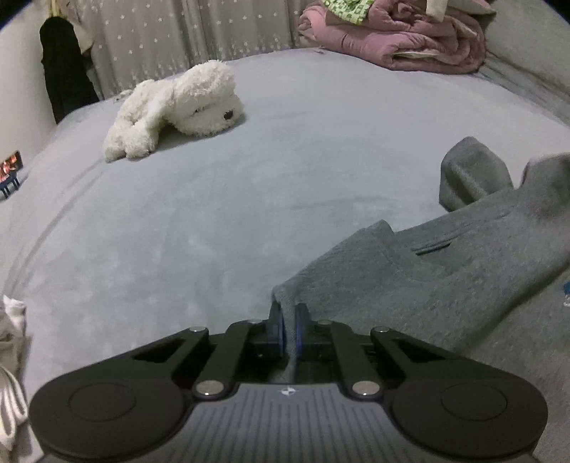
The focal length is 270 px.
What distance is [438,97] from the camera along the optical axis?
46.1 cm

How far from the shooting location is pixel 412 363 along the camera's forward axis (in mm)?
68

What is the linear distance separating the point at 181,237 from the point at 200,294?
70mm

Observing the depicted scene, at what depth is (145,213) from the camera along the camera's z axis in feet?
0.85

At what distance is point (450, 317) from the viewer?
0.12 meters

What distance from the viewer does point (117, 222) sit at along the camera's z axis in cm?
25.6

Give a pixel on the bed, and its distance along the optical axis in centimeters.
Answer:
(214,221), 23.9 centimeters

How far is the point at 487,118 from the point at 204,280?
23.22 inches

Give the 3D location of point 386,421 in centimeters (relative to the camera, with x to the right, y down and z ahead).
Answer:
(2.2, 3.9, 4.7)

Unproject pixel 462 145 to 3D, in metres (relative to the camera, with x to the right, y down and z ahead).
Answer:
(0.166, -0.096, 0.198)

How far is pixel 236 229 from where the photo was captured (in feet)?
0.75

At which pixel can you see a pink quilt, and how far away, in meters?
(410,39), 0.590 meters

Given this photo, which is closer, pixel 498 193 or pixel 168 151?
pixel 498 193

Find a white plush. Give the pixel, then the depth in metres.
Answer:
(178,107), 0.339 metres

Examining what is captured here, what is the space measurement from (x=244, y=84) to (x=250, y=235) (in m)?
0.57

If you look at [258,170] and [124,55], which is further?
[124,55]

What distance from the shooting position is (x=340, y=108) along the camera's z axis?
1.335ft

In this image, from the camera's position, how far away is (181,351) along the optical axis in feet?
0.25

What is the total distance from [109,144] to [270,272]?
0.41m

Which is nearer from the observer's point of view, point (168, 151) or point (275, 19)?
point (168, 151)

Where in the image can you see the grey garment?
(445, 271)
